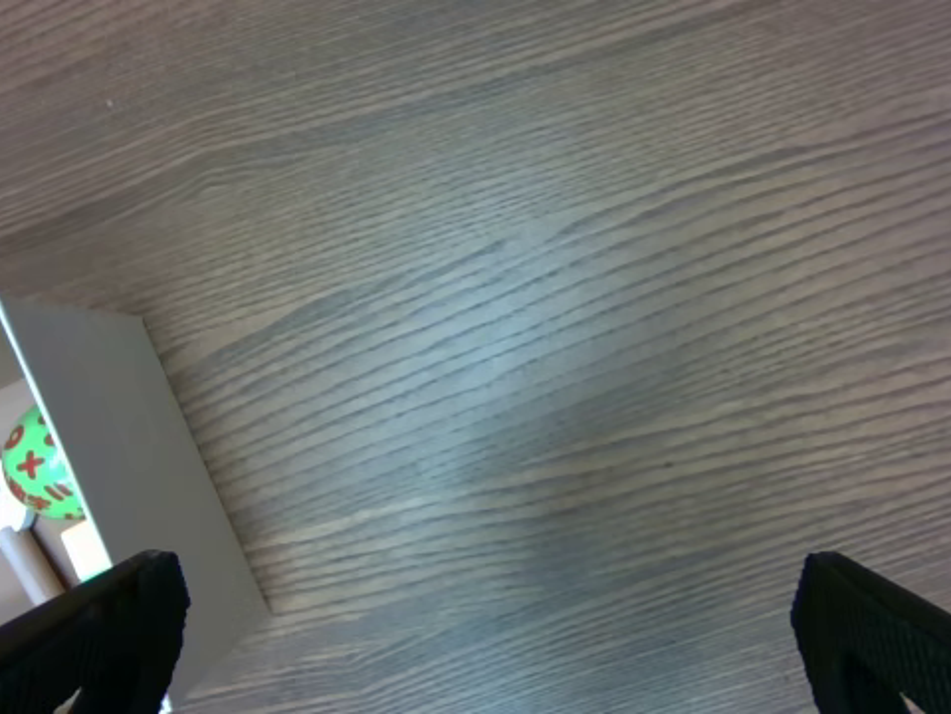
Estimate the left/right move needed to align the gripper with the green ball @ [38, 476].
Left by 21 cm.
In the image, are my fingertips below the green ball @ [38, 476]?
Yes.
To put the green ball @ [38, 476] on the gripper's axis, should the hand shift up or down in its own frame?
Down.
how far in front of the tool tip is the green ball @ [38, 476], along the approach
About 17 cm.
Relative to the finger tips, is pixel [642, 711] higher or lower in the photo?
Lower.
